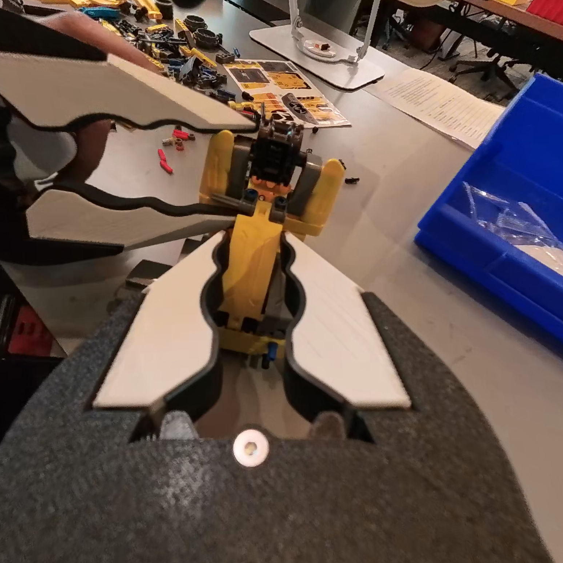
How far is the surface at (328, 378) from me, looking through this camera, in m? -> Roughly 0.071 metres.
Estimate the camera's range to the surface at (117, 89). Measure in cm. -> Roughly 10.7 centimetres.
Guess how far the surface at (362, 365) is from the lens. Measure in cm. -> Roughly 7.5 centimetres.
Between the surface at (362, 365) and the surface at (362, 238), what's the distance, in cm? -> Roughly 22.4 centimetres.
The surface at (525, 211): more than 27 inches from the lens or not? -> No.
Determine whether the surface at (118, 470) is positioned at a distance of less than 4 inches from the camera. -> Yes.
